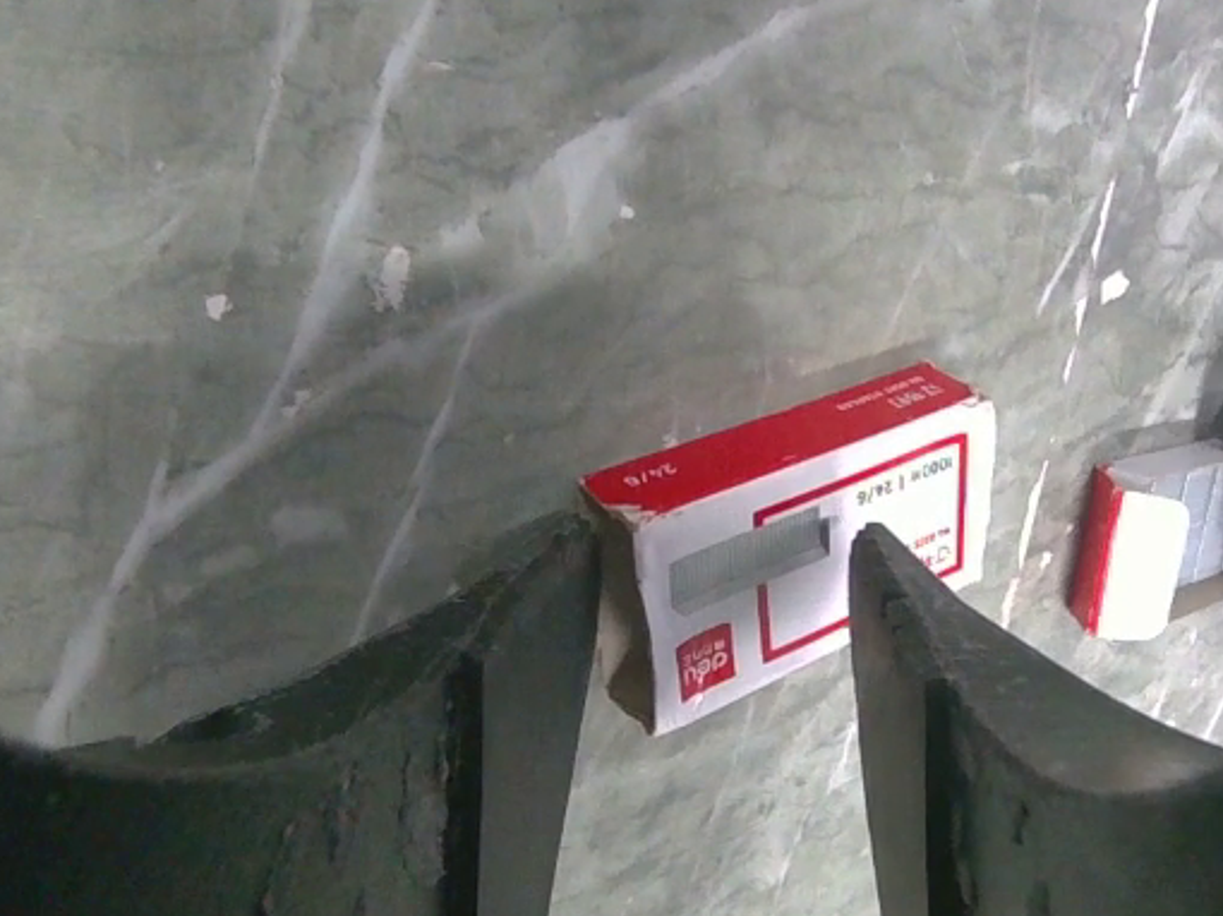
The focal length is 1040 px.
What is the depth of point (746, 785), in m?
0.191
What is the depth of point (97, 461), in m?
0.112
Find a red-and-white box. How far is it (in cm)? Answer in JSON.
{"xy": [737, 511], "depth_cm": 14.8}
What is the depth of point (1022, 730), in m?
0.075
